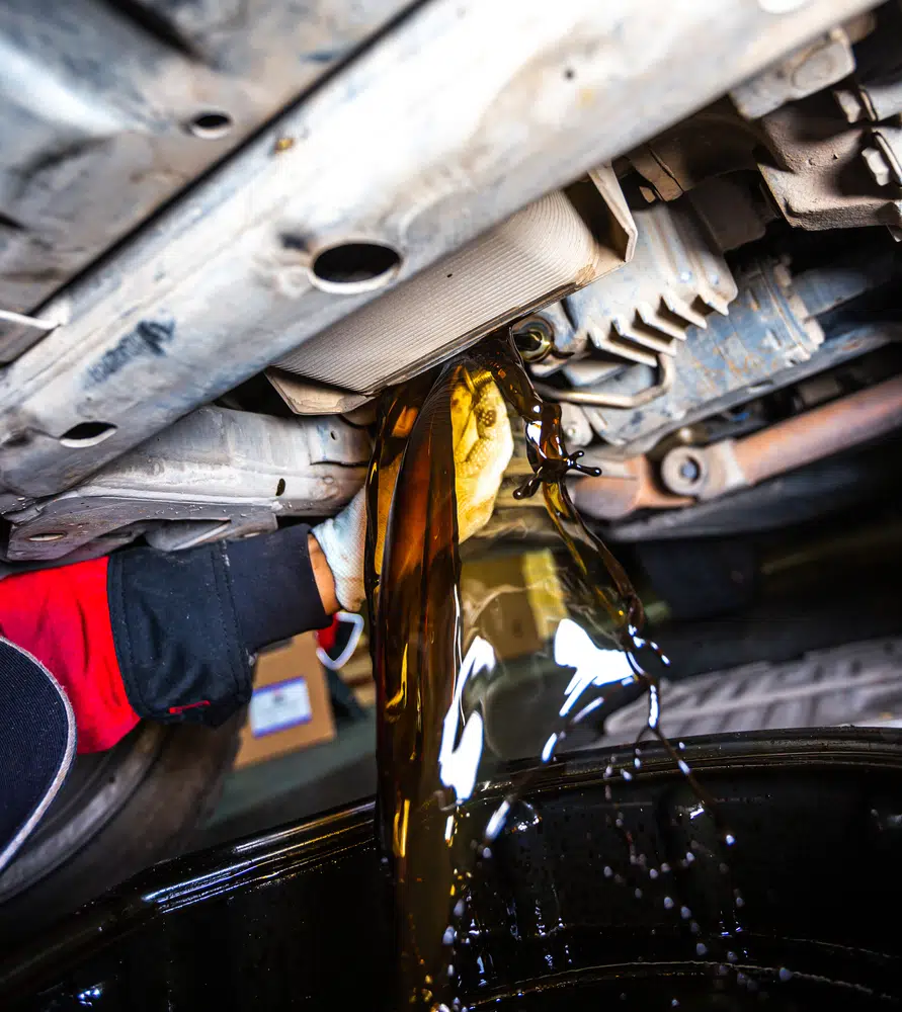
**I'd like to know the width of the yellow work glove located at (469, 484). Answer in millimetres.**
96 millimetres.

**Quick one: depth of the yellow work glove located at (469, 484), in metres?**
0.606 metres.

